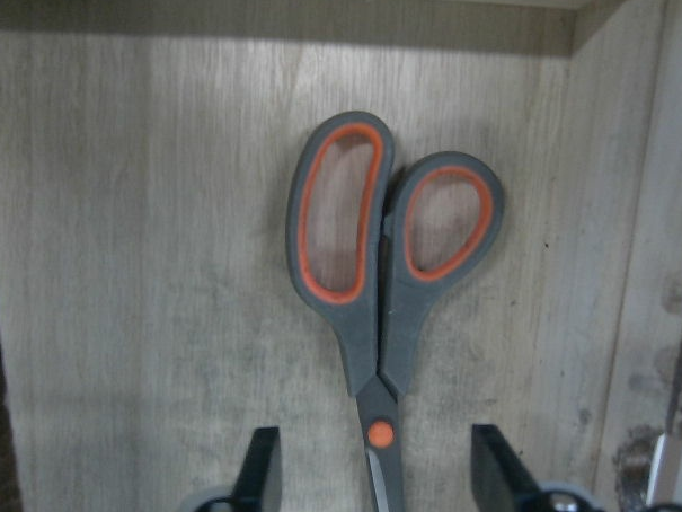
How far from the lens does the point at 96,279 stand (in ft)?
0.643

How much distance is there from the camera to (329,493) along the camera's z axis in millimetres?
217

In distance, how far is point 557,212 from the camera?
0.200m

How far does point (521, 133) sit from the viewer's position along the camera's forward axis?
19.6 cm

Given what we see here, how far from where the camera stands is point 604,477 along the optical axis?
0.570 feet

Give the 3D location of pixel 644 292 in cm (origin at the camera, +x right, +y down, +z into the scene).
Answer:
(9.2, 1.1, 15.9)

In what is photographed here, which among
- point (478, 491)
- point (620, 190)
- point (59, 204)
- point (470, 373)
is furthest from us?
point (470, 373)

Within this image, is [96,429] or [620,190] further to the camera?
[96,429]

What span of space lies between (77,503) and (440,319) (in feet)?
0.545

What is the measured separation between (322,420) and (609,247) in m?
0.124

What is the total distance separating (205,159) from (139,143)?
24mm

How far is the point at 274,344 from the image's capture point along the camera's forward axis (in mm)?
205

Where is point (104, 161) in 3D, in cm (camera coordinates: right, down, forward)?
(-8.6, -3.4, 18.9)

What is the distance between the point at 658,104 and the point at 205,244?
15.5cm

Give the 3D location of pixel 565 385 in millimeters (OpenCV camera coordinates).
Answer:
(83, 48, 193)

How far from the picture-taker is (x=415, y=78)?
189 millimetres

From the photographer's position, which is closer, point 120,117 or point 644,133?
point 644,133

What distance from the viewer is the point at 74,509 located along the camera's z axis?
0.212 meters

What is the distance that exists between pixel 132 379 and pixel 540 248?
0.549 ft

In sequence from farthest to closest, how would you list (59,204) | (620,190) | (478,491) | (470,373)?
1. (470,373)
2. (59,204)
3. (620,190)
4. (478,491)

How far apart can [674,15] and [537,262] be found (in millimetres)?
93

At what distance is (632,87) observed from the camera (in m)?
0.163

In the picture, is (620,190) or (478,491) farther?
(620,190)
